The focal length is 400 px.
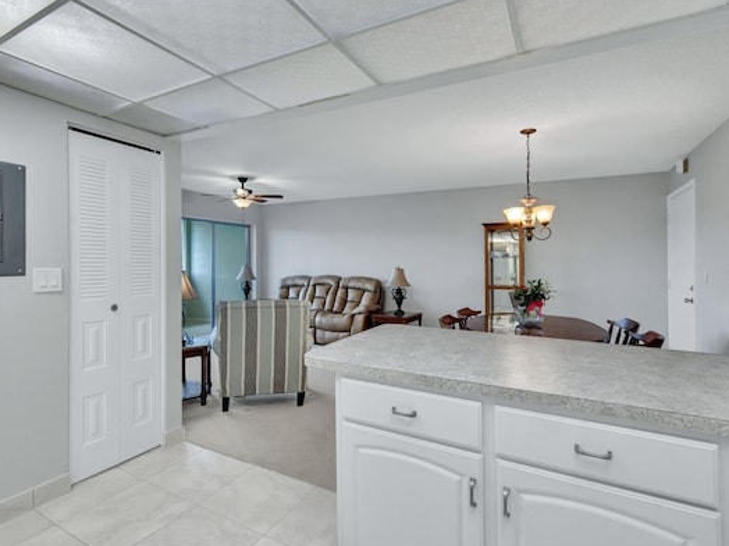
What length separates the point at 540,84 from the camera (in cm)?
239

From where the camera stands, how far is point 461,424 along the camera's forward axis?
4.20ft

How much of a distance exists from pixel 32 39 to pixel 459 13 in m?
1.71

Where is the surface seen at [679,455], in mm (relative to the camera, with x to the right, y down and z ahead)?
(768, 447, 1041)

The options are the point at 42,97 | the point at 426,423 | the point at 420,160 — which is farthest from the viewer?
the point at 420,160

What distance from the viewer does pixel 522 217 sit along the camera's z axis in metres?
3.61

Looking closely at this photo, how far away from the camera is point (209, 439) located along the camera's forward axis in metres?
2.81

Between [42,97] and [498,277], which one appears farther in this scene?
[498,277]

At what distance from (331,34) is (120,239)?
177 centimetres

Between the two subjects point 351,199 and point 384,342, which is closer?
point 384,342

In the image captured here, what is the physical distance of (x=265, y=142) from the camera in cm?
345

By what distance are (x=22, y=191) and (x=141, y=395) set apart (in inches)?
55.0

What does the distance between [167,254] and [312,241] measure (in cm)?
442

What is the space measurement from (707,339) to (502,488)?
10.9ft

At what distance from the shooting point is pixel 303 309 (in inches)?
141

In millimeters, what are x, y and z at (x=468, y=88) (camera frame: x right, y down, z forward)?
(613, -1112, 2436)

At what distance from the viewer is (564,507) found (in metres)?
1.16

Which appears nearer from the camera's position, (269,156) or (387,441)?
(387,441)

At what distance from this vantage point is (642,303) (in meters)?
5.07

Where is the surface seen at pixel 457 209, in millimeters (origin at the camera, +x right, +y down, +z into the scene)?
(1331, -938, 5941)

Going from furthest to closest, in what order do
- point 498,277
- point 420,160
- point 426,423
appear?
point 498,277 → point 420,160 → point 426,423

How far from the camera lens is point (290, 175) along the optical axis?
4849mm

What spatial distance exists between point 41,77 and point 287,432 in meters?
2.63
